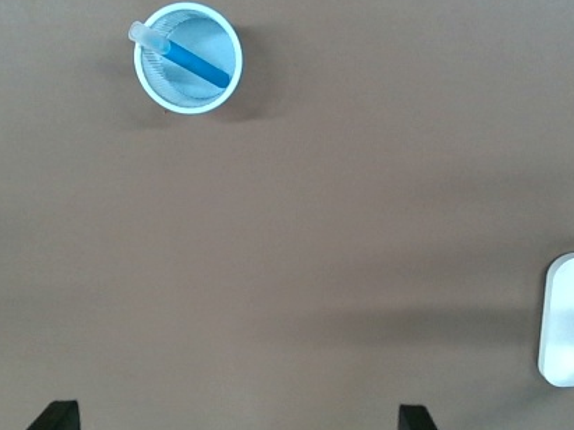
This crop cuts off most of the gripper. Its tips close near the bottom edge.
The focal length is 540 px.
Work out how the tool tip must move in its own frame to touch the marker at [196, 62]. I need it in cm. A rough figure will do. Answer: left 6, up 16, forward 35
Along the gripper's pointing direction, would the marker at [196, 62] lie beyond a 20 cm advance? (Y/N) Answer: Y
